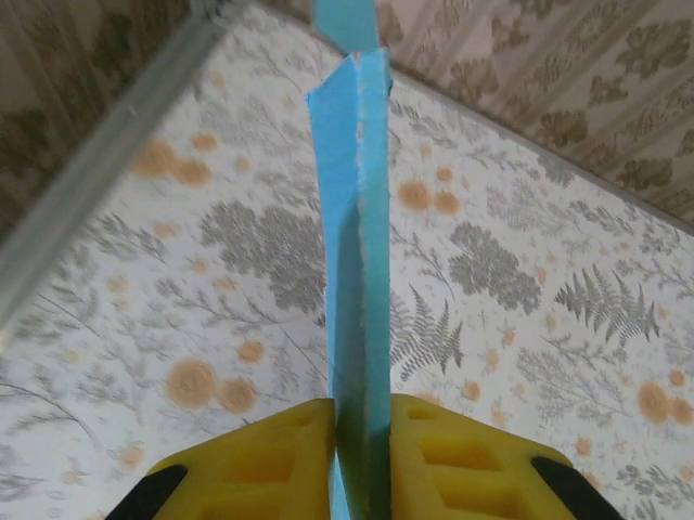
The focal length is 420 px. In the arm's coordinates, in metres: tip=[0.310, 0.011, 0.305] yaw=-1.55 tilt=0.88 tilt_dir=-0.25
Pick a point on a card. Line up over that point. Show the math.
Card: at (358, 249)
Spot straight below the gripper: (358, 415)
Error right in the image ≈ -0.009 m
Error up in the image ≈ 0.026 m
Image right, in the arm's axes = (cos(yaw), sin(yaw)) = (cos(-1.55), sin(-1.55)) = (0.021, -1.000)
Image up, in the arm's axes = (-sin(yaw), cos(yaw)) = (1.000, 0.021)
Move = error right * image right + error up * image up = -0.009 * (0.021, -1.000) + 0.026 * (1.000, 0.021) = (0.026, 0.010) m
Goal = tip + move = (0.310, 0.011) + (0.026, 0.010) = (0.336, 0.021) m
Length of the move = sqrt(0.026^2 + 0.010^2) = 0.028 m
Lined up before moving (within 0.02 m)? 0.028 >= 0.02, so no
